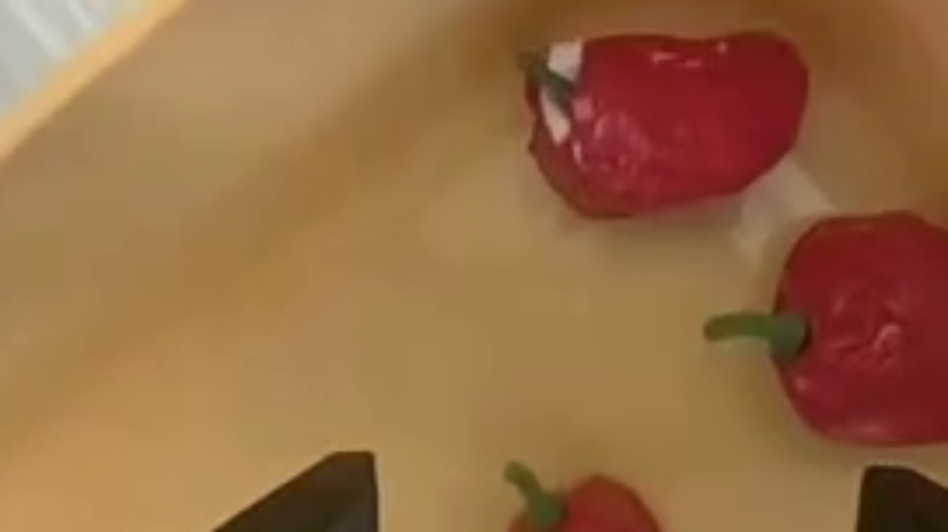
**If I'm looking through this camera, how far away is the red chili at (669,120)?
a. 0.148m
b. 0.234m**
a

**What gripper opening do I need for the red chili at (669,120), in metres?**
0.023m.

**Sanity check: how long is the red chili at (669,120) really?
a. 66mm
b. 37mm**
b

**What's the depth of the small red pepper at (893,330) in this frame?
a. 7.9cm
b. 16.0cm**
b

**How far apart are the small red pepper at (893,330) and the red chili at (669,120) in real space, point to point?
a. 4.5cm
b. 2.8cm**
a

